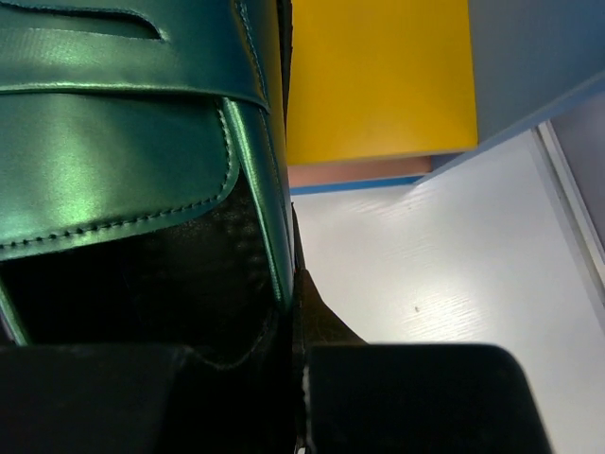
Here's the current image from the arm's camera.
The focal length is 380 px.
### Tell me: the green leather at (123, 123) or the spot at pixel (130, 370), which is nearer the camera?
spot at pixel (130, 370)

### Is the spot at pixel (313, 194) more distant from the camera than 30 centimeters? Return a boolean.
True

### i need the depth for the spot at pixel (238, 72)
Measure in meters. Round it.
0.09

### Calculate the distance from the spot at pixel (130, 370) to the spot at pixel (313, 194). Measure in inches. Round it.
18

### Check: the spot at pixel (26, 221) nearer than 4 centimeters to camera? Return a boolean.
False

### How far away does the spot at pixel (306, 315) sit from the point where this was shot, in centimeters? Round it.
10

